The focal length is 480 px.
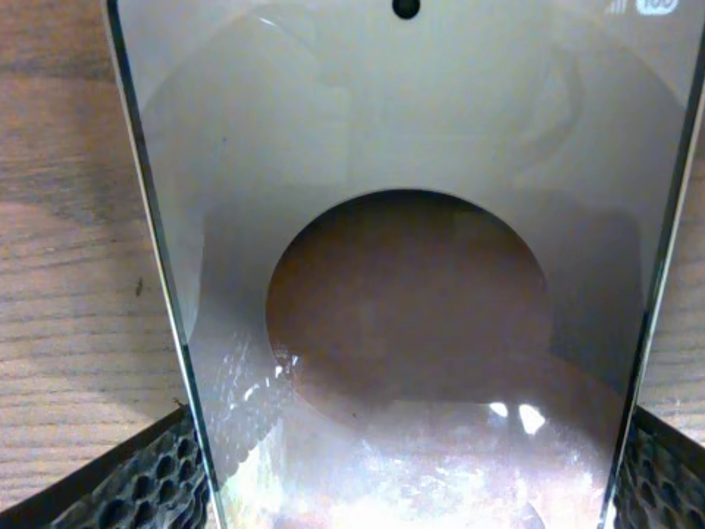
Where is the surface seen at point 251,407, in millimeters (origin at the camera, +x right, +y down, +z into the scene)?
(-18, 26, 87)

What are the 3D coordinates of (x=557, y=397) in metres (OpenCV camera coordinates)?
(0.036, 0.023, 0.079)

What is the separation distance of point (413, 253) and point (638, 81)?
0.039 metres

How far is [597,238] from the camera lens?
0.069 metres

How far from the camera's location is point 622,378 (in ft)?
0.255

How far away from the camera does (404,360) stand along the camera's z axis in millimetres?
81

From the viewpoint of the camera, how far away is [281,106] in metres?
0.067

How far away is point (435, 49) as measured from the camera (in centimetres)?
6.2

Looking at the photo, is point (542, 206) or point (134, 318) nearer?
point (542, 206)

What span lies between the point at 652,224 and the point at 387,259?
0.136 feet

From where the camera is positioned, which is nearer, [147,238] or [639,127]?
[639,127]

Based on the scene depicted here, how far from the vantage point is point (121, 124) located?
77mm

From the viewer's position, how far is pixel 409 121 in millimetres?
66

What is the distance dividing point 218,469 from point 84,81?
2.78 inches

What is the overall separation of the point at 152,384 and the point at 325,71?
0.222 feet

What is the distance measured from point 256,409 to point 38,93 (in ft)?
0.198

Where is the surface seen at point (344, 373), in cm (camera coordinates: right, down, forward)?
(-0.1, 1.9, 8.3)

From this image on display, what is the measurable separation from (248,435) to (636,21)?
0.091 meters

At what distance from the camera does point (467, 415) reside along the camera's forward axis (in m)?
0.083

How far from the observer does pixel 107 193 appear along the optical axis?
0.081m

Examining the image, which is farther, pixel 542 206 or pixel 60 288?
pixel 60 288
